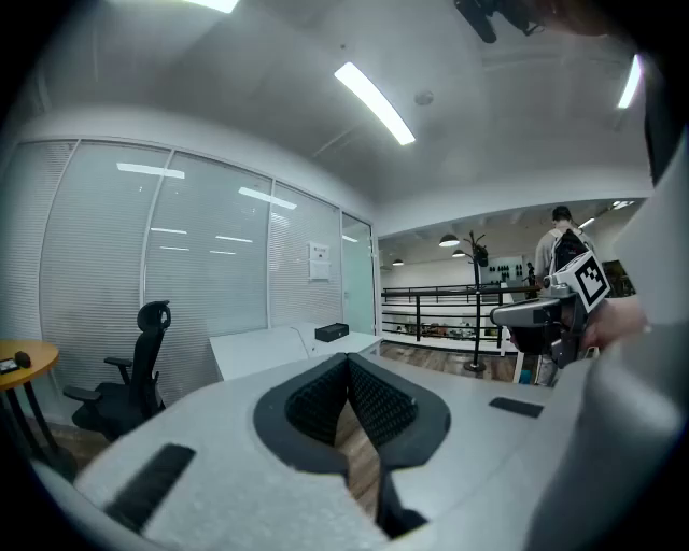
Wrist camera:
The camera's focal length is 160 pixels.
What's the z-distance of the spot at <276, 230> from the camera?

1.63 meters

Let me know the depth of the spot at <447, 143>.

2.03 meters

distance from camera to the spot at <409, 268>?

5.25 meters

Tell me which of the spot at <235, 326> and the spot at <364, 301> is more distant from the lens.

the spot at <364, 301>

